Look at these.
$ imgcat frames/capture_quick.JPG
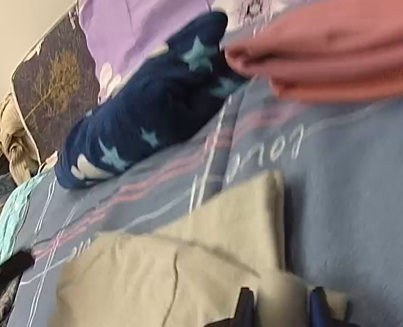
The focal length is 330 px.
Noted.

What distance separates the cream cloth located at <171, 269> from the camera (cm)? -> 18
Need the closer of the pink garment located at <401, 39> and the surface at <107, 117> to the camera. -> pink garment located at <401, 39>
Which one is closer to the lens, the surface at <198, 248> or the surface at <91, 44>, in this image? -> surface at <198, 248>
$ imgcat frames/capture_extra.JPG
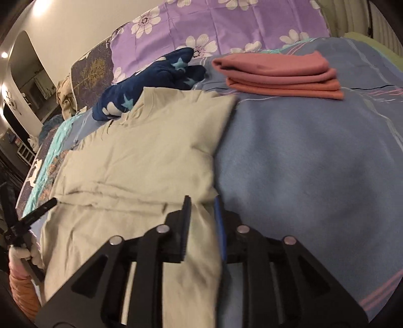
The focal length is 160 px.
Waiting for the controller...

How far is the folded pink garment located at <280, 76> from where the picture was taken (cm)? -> 18
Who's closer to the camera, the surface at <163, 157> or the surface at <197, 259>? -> surface at <197, 259>
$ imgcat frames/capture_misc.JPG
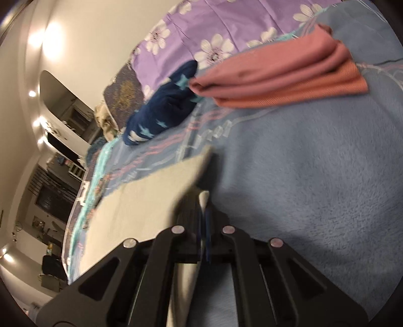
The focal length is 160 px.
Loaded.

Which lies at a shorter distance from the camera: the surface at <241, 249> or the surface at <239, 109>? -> surface at <241, 249>
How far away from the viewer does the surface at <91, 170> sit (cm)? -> 90
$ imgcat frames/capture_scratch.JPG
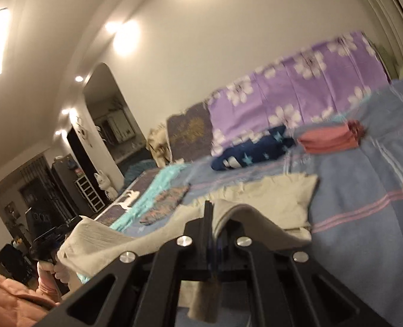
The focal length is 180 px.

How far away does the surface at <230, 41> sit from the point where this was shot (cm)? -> 128
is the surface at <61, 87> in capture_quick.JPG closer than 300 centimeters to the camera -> yes
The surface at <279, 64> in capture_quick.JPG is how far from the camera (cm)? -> 20
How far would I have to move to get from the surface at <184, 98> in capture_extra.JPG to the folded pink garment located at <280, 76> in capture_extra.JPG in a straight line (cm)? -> 17
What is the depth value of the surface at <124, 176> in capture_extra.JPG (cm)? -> 20
